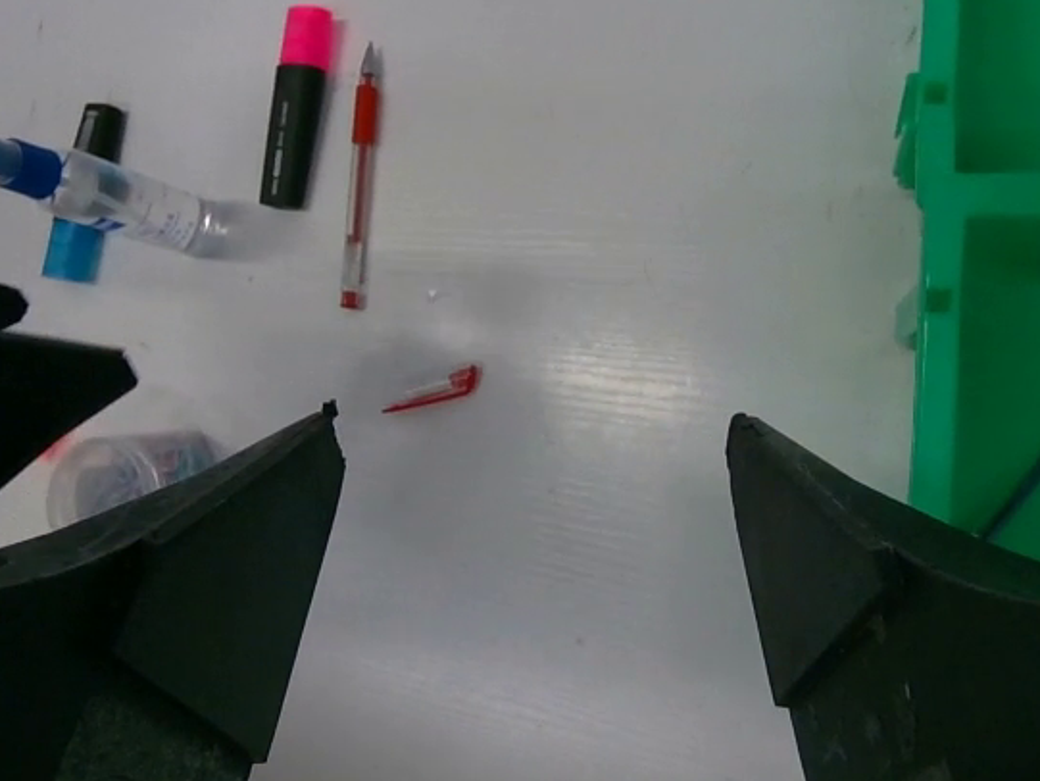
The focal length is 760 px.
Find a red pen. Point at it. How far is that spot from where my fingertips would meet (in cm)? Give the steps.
Where the fingertips would meet: at (531, 434), depth ≈ 14.9 cm
Red pen: at (366, 93), depth ≈ 37.7 cm
Ahead = object depth - fingertip depth = 37.7 - 14.9 = 22.8 cm
Right of the fingertips ≈ -9.2 cm
Down from the fingertips ≈ -14.1 cm
Straight-line distance = √(ahead² + right² + down²) = √(22.8² + (-9.2)² + (-14.1)²) = 28.3 cm
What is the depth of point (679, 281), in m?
0.321
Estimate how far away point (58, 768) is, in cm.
7.1
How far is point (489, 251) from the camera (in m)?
0.351
